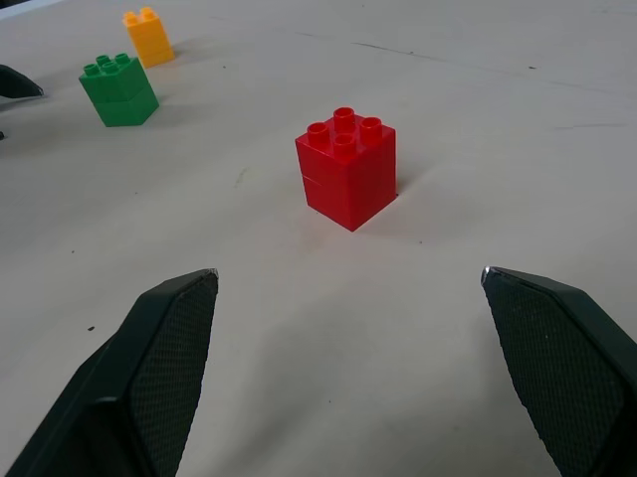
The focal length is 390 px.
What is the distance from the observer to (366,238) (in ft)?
0.526

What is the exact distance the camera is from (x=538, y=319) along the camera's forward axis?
0.253 feet

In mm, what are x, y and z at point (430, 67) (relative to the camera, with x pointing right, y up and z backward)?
(78, 115, -264)

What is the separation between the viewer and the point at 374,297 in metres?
0.137

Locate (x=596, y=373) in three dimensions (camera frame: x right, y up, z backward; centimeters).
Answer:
(4.5, -2.2, -6.2)

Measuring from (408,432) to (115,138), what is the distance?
0.809 ft

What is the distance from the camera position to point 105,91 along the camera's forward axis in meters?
0.256

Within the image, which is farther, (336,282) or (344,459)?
(336,282)

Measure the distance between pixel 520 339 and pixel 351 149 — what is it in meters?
0.091

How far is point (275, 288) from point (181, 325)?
0.234 feet

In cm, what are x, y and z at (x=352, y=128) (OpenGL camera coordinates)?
(1.6, 4.5, -16.0)

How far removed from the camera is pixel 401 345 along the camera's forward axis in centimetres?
12.2

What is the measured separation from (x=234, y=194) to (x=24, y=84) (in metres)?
0.266

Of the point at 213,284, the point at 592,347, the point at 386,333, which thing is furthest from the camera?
the point at 386,333

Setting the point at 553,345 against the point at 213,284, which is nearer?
the point at 553,345

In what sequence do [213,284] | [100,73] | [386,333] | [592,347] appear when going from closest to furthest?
[592,347], [213,284], [386,333], [100,73]

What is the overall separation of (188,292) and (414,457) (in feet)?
0.232

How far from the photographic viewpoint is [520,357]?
83 millimetres

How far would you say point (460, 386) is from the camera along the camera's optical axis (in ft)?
0.360

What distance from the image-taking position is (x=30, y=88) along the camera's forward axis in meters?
0.329

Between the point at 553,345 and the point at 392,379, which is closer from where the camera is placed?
the point at 553,345

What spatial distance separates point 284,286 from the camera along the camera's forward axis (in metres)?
0.146

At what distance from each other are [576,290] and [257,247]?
0.377 feet
